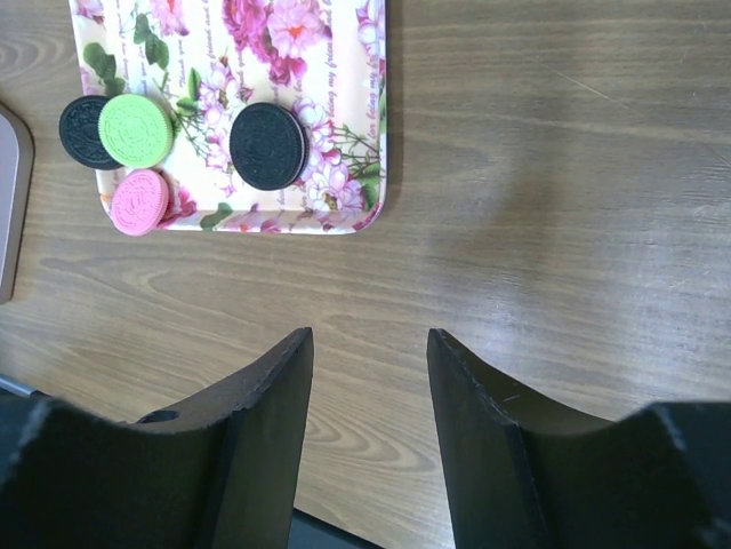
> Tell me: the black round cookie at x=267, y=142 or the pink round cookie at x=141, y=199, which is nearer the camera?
The black round cookie.
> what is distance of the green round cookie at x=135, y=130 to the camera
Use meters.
0.273 m.
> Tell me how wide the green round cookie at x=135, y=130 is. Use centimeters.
4.6 cm.
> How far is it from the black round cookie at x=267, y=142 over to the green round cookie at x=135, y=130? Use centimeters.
9.9 cm.
